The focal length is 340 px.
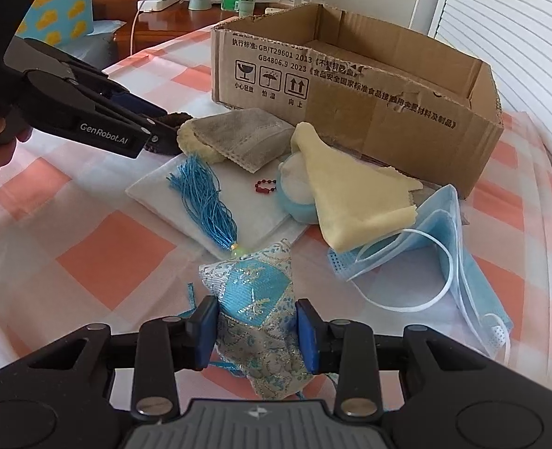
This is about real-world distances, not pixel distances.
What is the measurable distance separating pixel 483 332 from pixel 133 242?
0.21m

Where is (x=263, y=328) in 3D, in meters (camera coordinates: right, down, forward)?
(-0.004, 0.037, 0.118)

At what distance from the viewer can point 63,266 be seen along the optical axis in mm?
178

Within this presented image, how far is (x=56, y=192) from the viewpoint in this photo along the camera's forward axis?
0.716ft

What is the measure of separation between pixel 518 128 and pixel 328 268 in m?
0.41

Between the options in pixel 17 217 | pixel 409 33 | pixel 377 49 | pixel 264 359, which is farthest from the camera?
pixel 377 49

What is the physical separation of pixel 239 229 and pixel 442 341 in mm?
148

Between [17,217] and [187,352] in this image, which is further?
[17,217]

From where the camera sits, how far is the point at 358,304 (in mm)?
189

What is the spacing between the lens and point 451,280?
166 mm

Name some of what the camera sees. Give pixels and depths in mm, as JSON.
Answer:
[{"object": "blue embroidered sachet", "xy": [258, 302], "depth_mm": 122}, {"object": "blue round toy", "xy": [293, 197], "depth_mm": 199}, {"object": "blue tassel", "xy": [207, 197], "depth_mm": 215}, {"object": "white cloth", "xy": [260, 209], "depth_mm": 223}, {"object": "yellow cloth", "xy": [353, 195], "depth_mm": 181}, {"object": "blue face mask", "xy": [455, 260], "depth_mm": 169}]

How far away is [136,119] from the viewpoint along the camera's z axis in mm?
193

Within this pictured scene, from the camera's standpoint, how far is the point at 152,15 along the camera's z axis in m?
0.70

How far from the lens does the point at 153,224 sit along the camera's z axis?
0.21 metres

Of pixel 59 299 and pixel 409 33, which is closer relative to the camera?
pixel 59 299

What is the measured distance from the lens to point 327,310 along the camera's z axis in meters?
0.18

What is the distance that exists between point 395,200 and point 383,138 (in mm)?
86

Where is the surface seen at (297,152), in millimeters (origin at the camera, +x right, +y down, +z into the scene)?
(13, -43, 207)
